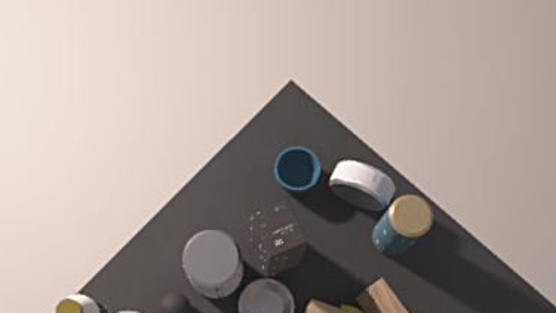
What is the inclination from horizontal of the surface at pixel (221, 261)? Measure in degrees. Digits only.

0

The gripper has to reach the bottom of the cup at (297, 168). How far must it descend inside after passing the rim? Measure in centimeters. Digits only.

3.9

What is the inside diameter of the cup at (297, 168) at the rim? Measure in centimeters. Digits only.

5.7

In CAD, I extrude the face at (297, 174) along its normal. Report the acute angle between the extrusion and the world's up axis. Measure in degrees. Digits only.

0

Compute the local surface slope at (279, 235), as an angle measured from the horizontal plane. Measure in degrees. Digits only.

0

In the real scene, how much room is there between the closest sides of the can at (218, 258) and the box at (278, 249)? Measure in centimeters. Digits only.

2.5

